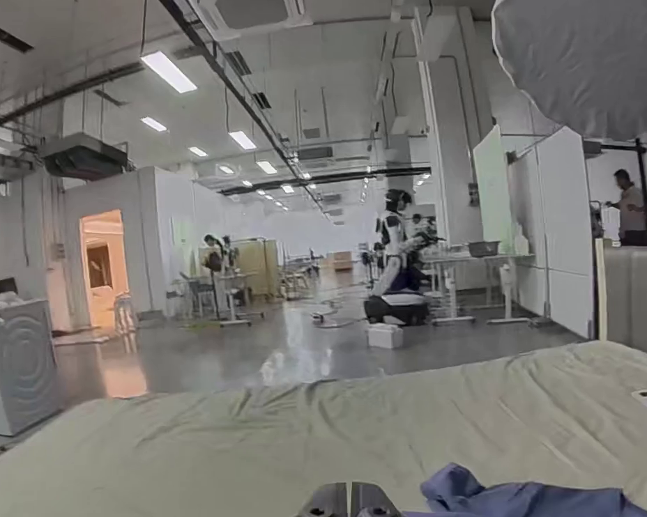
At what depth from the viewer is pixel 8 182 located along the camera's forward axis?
641.1 centimetres

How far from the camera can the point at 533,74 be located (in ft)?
4.195

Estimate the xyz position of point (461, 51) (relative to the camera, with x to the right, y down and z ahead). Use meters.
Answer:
(2.358, -3.753, 6.224)

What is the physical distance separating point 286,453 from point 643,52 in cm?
164.6

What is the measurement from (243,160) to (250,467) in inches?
317.25

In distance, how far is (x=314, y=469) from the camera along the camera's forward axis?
679mm

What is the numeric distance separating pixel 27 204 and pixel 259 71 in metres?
5.419

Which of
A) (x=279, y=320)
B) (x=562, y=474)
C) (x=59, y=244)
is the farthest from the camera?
(x=59, y=244)

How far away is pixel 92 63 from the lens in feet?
19.882

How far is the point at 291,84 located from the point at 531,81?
7.826 m

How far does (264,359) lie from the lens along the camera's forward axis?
12.028 feet

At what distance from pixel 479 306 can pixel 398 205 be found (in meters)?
1.769

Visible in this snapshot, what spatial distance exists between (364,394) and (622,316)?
3.072ft

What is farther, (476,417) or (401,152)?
(401,152)

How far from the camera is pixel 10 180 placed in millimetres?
6405

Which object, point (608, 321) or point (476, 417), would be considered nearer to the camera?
point (476, 417)

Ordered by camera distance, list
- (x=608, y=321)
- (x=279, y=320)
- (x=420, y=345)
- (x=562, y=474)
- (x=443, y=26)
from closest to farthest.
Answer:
(x=562, y=474) → (x=608, y=321) → (x=420, y=345) → (x=443, y=26) → (x=279, y=320)

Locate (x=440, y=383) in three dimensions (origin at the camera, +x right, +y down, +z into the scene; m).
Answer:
(0.338, 0.358, 1.073)

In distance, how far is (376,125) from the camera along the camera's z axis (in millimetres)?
8378

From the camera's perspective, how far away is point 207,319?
6.359 metres

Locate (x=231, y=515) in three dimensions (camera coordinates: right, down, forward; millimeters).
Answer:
(-157, 413, 543)

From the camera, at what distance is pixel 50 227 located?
676.5cm
